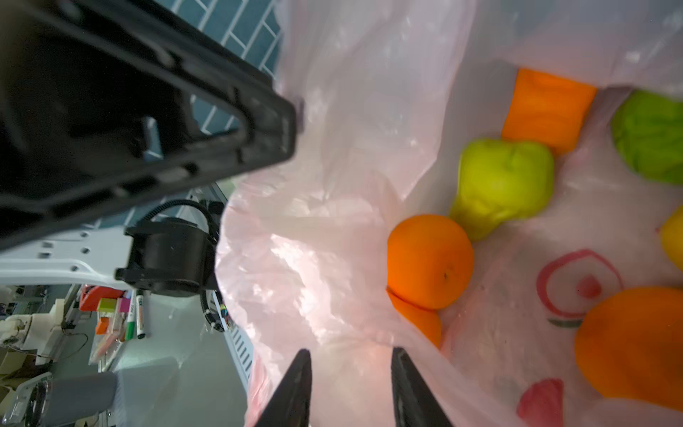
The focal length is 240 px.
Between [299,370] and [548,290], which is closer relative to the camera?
[299,370]

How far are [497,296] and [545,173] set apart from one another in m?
0.100

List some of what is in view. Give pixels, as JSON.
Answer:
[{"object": "plastic bag", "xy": [295, 266]}]

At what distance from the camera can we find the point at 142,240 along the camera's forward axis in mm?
271

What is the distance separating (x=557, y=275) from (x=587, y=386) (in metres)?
0.071

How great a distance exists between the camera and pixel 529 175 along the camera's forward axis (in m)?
0.164

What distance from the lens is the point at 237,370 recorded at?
14.02 inches

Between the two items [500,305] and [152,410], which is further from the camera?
[152,410]

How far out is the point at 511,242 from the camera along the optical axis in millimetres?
210

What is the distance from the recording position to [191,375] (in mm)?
415

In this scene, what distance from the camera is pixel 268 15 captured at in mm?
513

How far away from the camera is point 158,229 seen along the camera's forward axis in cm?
27.8

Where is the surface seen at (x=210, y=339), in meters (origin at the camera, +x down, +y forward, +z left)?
(0.184, 0.409, 0.234)

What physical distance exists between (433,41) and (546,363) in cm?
21.9

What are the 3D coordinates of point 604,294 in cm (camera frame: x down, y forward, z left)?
(4.7, 17.2, -18.5)

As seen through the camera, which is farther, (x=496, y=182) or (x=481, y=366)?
(x=481, y=366)

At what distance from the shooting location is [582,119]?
0.546ft

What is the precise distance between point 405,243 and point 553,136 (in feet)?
0.414
